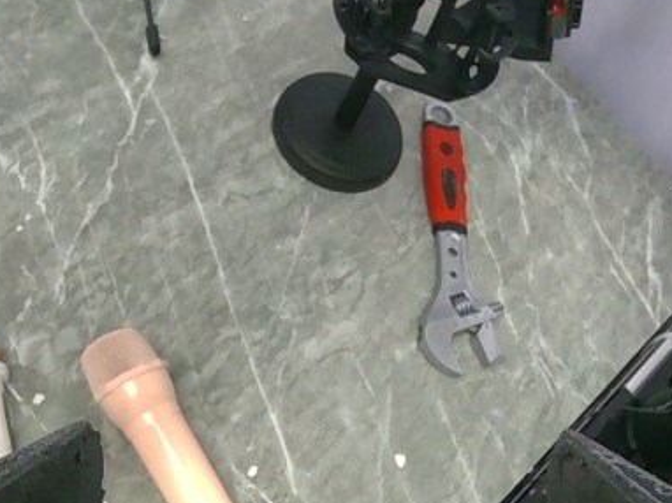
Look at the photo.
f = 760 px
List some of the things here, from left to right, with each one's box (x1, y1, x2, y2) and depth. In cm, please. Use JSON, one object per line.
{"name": "black round base stand", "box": [273, 74, 403, 193], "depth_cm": 60.9}
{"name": "red adjustable wrench", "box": [419, 102, 503, 376], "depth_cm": 59.0}

